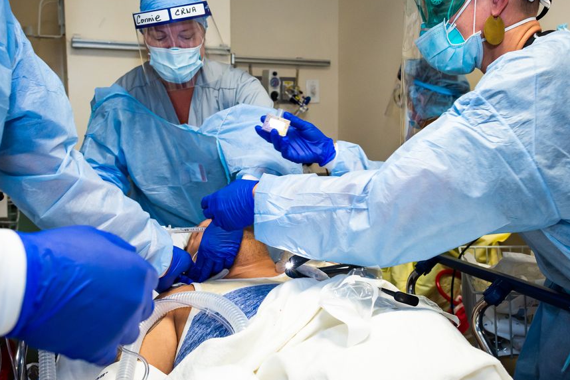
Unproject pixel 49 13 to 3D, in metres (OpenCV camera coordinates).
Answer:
(-1.37, -1.03, 2.84)

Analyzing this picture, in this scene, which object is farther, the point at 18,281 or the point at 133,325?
the point at 133,325

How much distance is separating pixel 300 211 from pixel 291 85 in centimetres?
230

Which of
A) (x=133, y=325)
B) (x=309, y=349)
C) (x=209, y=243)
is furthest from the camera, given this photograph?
(x=209, y=243)

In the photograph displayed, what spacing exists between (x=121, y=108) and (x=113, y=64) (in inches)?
26.7

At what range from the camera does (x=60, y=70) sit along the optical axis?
9.44ft

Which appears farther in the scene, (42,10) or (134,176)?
(42,10)

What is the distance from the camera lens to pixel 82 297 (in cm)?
61

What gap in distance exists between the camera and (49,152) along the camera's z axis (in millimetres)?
1019

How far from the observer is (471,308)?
1608mm

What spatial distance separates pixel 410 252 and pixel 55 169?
0.77 metres

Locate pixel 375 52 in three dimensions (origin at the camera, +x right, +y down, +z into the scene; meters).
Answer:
(0.57, -0.86, 3.14)

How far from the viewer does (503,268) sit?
5.38ft

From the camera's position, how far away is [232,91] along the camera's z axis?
2.10 metres

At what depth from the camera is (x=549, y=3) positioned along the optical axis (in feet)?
4.22

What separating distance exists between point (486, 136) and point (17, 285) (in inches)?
31.7

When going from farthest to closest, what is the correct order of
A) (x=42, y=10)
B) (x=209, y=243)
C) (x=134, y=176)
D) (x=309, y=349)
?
(x=42, y=10) > (x=134, y=176) > (x=209, y=243) > (x=309, y=349)

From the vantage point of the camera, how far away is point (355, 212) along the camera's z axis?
1074mm

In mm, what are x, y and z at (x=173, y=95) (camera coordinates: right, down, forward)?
(-470, -398, 2078)

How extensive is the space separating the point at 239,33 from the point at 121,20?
0.96m

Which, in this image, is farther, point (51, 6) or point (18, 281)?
point (51, 6)

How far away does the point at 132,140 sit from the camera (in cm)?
190

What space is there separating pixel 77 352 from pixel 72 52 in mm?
2071
